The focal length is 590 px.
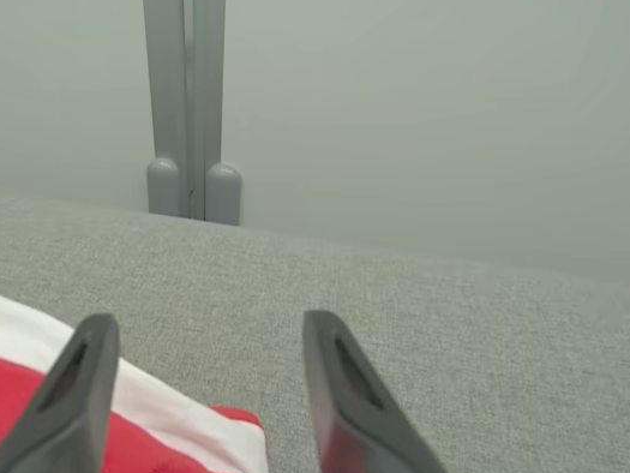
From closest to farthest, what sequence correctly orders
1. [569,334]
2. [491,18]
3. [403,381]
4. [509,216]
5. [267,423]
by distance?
[267,423]
[403,381]
[569,334]
[491,18]
[509,216]

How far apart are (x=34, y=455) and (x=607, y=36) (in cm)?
59.5

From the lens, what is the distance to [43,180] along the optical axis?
2.271 ft

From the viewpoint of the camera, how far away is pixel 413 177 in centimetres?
65.6

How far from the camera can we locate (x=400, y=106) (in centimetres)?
61.2

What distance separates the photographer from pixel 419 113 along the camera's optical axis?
61.5 cm

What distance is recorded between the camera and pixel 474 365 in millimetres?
300

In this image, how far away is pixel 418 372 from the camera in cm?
28.9

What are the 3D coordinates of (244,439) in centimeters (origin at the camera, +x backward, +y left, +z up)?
(-18.5, 2.2, -6.5)

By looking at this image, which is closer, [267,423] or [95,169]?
[267,423]

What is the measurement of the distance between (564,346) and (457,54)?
0.335 metres

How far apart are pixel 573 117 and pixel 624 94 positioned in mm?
42

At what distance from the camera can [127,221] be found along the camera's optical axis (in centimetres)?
36.9

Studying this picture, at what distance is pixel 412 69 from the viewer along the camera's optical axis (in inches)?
23.21

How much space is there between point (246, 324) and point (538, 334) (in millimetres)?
149

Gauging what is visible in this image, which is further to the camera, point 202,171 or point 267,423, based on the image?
point 202,171

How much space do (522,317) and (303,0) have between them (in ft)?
1.172

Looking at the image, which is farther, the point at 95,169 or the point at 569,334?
the point at 95,169

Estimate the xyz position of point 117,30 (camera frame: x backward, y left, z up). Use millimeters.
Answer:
(-581, 197, 207)

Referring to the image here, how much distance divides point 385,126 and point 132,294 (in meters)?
0.386

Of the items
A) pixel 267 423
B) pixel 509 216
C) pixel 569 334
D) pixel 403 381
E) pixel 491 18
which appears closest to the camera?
pixel 267 423

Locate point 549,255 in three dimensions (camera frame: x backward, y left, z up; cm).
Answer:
(-69.5, -24.1, -2.2)

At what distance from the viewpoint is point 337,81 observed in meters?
0.601
